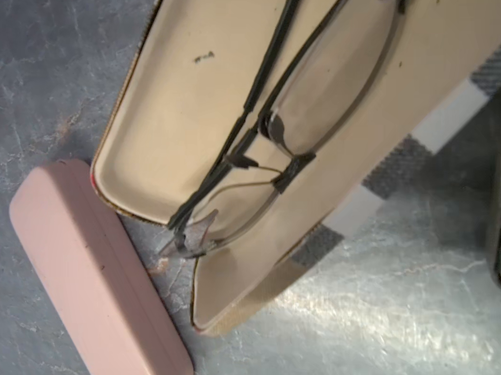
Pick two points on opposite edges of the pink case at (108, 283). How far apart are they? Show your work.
Actual span ~ 6.7 cm
Endpoints: (56, 311), (143, 266)
Span in pixels = sqrt((143 - 56)**2 + (311 - 266)**2) = 98 px
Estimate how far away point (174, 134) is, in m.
0.143
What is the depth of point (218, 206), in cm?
15.2
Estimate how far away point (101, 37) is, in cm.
18.3
